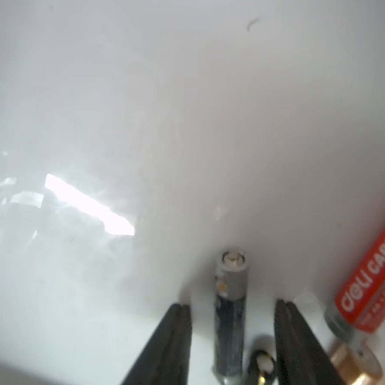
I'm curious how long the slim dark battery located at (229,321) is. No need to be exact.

5 cm

